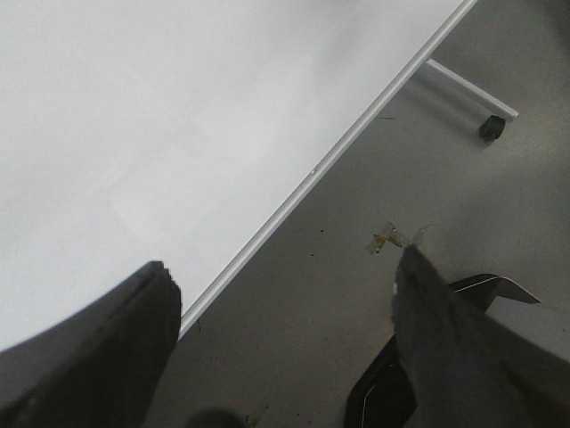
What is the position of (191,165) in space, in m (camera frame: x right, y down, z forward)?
(-0.079, -0.024, 0.370)

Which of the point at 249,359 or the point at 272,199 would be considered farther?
the point at 249,359

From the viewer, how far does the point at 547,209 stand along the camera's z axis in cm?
112.4

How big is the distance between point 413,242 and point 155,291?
3.534 feet

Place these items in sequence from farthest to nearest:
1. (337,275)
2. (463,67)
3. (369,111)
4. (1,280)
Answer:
(463,67)
(337,275)
(369,111)
(1,280)

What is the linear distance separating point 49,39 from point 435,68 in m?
1.08

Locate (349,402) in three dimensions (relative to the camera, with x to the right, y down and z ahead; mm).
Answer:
(143, 466, 985)

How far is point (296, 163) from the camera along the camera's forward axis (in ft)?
1.47

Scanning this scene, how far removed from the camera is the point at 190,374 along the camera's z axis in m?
1.04

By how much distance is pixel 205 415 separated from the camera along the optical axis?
1.01 metres

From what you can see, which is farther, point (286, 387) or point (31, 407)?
point (286, 387)

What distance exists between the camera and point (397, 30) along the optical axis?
47.3cm

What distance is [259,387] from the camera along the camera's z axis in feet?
3.35

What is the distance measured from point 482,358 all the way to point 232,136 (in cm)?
33.2

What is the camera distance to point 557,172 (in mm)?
1156

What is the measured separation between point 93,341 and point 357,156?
3.765ft

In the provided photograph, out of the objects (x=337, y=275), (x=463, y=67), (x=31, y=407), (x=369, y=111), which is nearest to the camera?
(x=31, y=407)

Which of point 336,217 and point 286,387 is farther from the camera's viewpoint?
point 336,217

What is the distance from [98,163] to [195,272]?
0.14 m

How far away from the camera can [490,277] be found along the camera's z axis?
3.198 feet

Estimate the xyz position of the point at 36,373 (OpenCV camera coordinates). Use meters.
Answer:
(-0.038, 0.027, 0.068)

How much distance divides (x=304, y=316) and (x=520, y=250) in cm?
56.1

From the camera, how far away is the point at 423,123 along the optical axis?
121.9cm
